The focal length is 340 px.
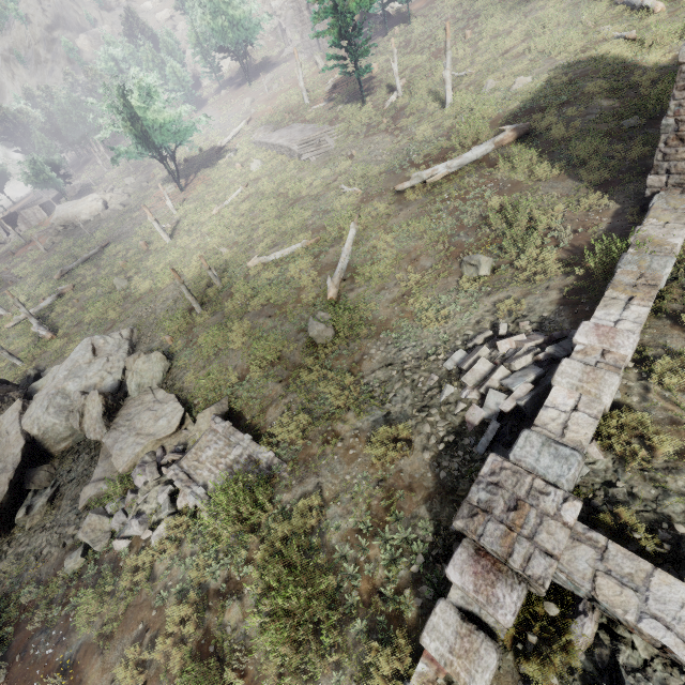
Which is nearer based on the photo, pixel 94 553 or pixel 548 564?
pixel 548 564

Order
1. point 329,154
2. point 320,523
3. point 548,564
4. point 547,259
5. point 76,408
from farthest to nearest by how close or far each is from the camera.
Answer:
point 329,154 > point 76,408 > point 547,259 > point 320,523 > point 548,564

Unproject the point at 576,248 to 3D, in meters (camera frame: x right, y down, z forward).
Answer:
(6.51, -2.61, 9.53)

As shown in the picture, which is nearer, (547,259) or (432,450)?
(432,450)

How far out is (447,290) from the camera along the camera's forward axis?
10.7 meters

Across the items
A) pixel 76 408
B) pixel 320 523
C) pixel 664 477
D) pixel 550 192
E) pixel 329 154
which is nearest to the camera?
pixel 664 477

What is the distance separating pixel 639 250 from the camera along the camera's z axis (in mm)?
7512

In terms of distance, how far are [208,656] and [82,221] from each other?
5095cm

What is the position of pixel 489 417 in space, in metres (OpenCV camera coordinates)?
(2.91, 1.49, 6.76)

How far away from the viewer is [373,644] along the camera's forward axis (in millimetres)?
5152

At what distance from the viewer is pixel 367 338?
1079 centimetres

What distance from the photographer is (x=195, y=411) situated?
1198 cm

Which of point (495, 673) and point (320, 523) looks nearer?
point (495, 673)

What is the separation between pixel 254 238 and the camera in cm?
2014

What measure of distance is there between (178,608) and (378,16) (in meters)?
57.8

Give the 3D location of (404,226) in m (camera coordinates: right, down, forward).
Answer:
(2.38, -4.50, 13.27)

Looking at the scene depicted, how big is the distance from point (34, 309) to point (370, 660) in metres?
34.0

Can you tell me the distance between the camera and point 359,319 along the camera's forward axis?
11.4 metres

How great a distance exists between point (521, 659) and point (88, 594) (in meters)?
9.36

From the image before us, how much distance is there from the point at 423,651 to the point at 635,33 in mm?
23502

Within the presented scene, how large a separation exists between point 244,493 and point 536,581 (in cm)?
626

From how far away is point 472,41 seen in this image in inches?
974

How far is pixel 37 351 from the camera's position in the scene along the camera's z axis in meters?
21.9
